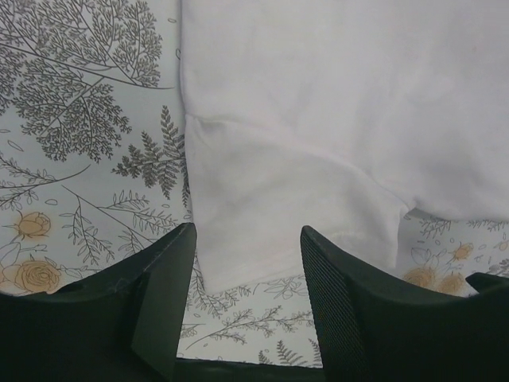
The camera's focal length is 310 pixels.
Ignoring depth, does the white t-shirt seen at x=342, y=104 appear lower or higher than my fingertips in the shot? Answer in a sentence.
The white t-shirt seen at x=342, y=104 is higher in the shot.

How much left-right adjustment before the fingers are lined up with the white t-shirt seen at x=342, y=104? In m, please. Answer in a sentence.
The left/right displacement of the white t-shirt seen at x=342, y=104 relative to the tool tip is 0.066 m to the right.

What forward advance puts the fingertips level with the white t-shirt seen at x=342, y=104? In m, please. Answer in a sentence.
Ignoring sideways offset, the white t-shirt seen at x=342, y=104 is ahead of the fingertips along the gripper's pointing direction by 0.104 m.

